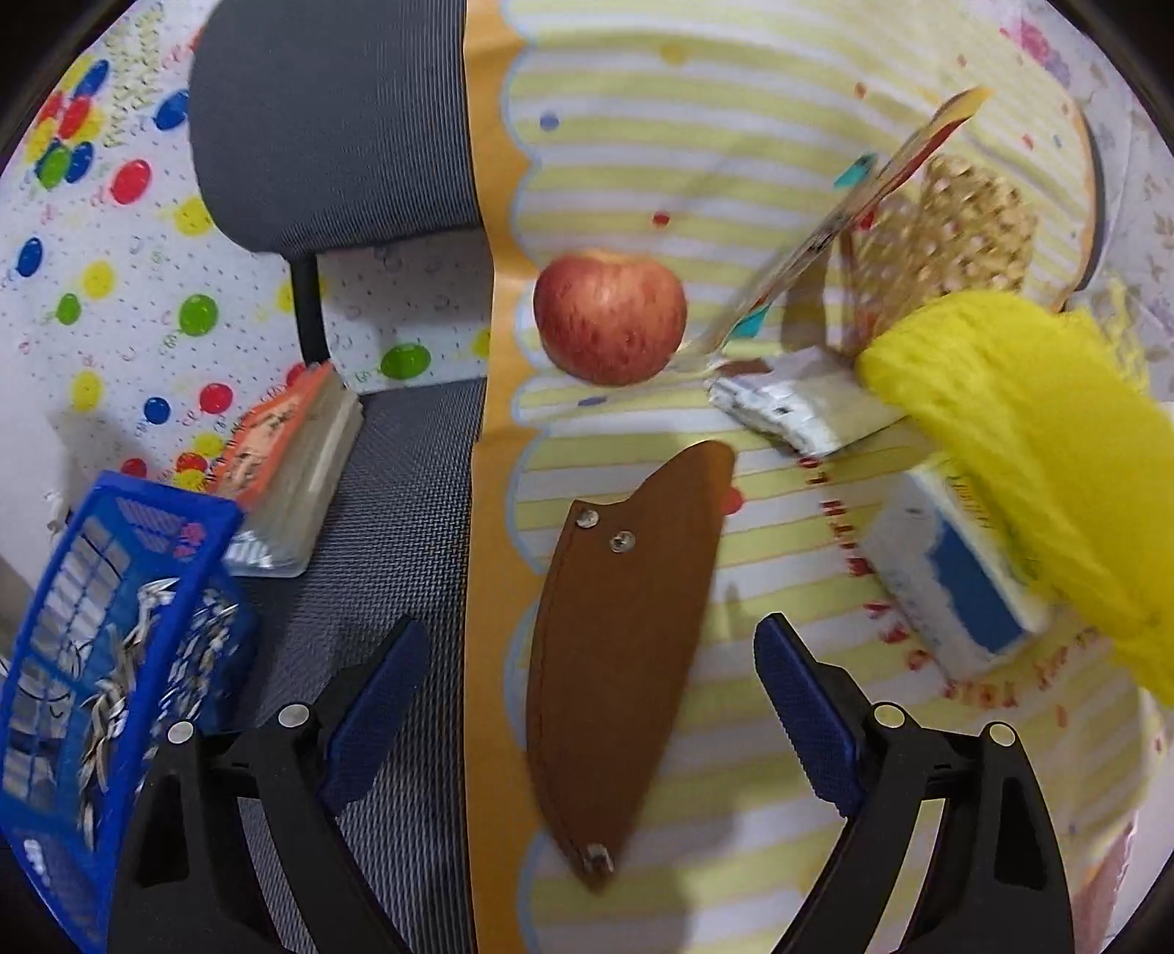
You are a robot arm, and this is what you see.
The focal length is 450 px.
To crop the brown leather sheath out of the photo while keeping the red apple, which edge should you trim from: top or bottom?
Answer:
bottom
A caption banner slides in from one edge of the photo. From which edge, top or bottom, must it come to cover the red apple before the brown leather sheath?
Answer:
top
